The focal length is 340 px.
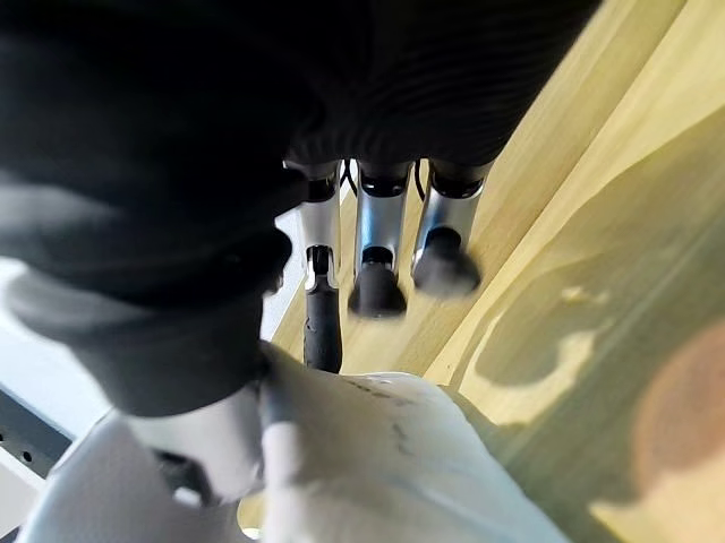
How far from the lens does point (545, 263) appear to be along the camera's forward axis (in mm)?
104

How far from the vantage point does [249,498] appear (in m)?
0.077

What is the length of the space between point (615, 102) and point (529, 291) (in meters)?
0.065

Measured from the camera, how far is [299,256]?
0.214m

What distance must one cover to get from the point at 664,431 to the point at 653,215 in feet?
0.152

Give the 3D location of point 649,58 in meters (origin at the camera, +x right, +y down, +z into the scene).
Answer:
(0.088, -0.067, 0.099)

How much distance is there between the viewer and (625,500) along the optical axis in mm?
57

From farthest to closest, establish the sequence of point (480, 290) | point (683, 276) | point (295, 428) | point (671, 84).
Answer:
point (480, 290)
point (671, 84)
point (295, 428)
point (683, 276)

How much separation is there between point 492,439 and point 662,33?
0.418 feet

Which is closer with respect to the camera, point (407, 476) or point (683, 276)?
point (683, 276)

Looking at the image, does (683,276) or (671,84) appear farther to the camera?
(671,84)

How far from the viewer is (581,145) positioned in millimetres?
112

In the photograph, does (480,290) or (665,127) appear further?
(480,290)

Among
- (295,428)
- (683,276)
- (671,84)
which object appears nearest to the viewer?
(683,276)

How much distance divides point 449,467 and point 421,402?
16 millimetres

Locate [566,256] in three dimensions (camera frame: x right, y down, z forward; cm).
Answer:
(6.0, -0.8, 9.5)

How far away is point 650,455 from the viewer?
56 millimetres

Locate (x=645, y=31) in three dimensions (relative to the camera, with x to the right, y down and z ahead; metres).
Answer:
(0.088, -0.076, 0.101)

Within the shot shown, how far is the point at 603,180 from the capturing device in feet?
0.311

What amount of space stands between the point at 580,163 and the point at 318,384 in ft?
0.354

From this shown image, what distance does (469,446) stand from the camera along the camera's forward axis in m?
0.081

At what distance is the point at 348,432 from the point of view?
7.0 cm

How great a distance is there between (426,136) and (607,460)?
0.068 metres
